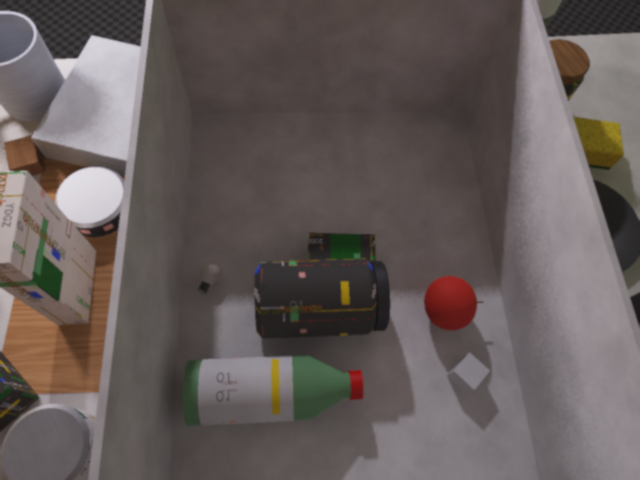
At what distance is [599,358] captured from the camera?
0.438m

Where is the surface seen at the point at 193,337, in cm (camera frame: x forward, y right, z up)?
(59.4, -14.5, -11.2)

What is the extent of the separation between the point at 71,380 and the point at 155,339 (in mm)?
155

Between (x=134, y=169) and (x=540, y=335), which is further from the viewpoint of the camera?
(x=540, y=335)

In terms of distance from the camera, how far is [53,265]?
1.682 feet

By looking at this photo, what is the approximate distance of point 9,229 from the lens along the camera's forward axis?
0.443m

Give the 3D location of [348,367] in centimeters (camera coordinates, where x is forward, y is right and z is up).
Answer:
(58.8, 3.2, -14.5)

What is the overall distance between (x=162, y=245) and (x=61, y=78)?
347mm

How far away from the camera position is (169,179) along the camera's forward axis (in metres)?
0.568

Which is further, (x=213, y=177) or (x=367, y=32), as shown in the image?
(x=213, y=177)

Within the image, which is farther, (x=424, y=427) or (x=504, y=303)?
(x=504, y=303)

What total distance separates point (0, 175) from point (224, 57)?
290 millimetres

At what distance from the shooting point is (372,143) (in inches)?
28.31

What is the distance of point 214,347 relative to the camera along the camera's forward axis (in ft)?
1.936

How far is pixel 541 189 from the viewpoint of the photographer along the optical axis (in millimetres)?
529

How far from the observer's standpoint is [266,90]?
68.9 centimetres

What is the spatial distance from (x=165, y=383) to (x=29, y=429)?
12.4 centimetres
